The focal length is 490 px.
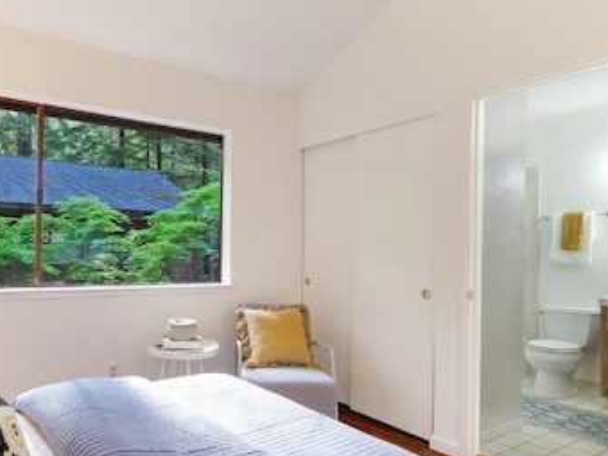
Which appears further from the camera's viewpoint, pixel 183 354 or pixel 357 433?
pixel 183 354

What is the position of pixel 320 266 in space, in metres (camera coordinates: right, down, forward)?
(0.09, 0.30, 3.78)

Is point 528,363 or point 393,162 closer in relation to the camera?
point 393,162

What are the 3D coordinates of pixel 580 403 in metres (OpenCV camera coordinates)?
(2.06, 1.35, 4.11)

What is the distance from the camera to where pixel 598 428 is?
354cm

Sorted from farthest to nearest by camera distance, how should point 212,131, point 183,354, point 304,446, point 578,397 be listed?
point 578,397
point 212,131
point 183,354
point 304,446

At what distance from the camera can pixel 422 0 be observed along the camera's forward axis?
10.3 ft

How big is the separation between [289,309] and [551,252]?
8.61ft

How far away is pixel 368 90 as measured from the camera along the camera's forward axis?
3.42 m

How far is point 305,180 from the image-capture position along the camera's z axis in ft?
12.9

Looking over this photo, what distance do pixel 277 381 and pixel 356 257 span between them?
3.65 ft

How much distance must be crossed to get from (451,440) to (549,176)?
2854 mm

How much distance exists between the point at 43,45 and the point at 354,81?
2013 mm

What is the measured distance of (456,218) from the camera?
9.57 feet

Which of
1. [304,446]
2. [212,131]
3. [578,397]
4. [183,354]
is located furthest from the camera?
[578,397]

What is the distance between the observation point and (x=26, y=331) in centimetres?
257

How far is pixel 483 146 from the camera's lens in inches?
116

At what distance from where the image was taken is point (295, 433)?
4.82 ft

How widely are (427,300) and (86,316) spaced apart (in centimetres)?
207

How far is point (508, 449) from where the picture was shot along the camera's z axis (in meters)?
3.06

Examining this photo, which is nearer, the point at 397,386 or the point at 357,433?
the point at 357,433

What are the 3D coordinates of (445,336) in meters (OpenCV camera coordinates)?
(0.77, 0.62, 2.92)

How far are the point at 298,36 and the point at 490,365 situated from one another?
240 centimetres
